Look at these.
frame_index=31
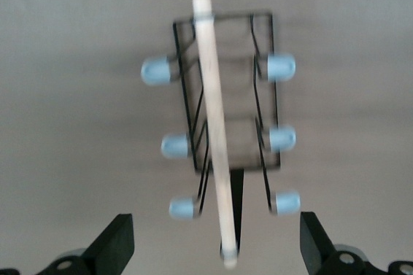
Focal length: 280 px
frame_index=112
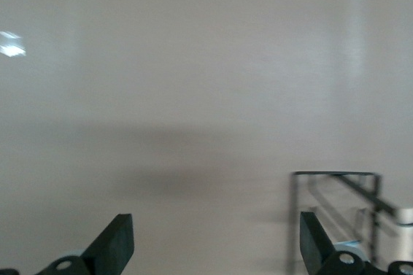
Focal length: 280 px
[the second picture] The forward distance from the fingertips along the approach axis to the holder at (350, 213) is 26.2 centimeters.
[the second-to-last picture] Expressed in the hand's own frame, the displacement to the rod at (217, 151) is 0.5 centimeters left, 2.2 centimeters up and 7.2 centimeters forward.
